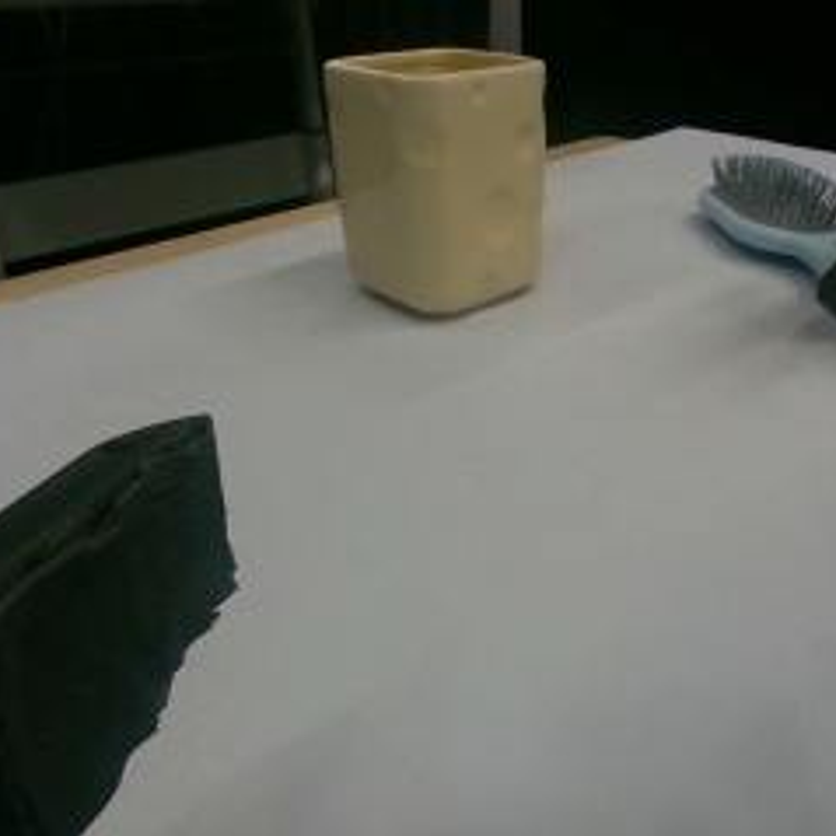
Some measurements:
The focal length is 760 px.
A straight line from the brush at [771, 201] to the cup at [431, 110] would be 22.7 cm long.
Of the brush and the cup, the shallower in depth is the cup.
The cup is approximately 10.0 cm in width.
